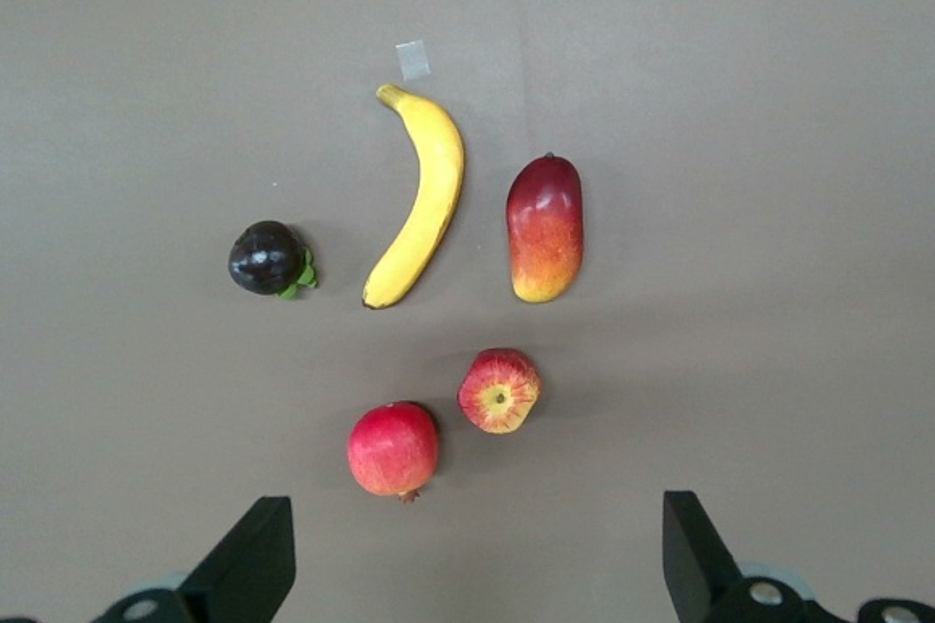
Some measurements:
1. Say left or right: where is the gripper relative to the banana at (431,131) in the picture?
Right.
2. Will the fingertips stop short of the apple at (501,389) if the gripper is pushed forward 80 centimetres?
No.
3. Considering the location of the banana at (431,131), what displacement along the camera's left/right, up/down and forward/back would the apple at (501,389) need to reach it?
Left: 6 centimetres, then up: 21 centimetres, then back: 0 centimetres.
